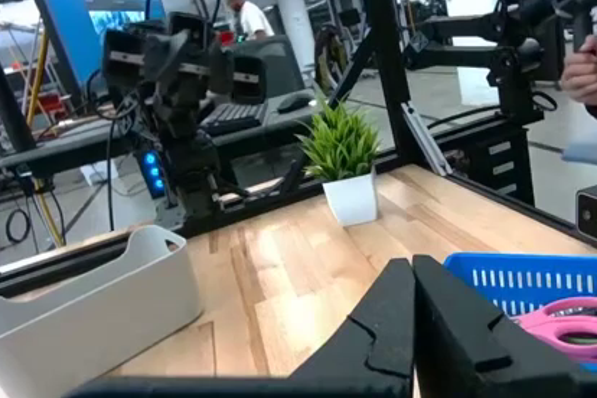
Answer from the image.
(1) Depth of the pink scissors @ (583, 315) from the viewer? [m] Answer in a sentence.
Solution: From the lens, the pink scissors @ (583, 315) is about 0.307 meters away.
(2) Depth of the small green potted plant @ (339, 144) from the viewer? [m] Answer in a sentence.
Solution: From the lens, the small green potted plant @ (339, 144) is about 0.586 meters away.
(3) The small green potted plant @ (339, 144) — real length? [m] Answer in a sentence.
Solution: At its longest, the small green potted plant @ (339, 144) measures roughly 0.151 meters.
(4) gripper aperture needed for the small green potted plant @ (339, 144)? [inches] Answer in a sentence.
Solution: The real width of the small green potted plant @ (339, 144) is roughly 3.2 inches.
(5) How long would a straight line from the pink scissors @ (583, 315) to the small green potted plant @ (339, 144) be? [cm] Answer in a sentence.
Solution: Taking depth into account, the pink scissors @ (583, 315) and the small green potted plant @ (339, 144) are 35.9 centimeters apart.
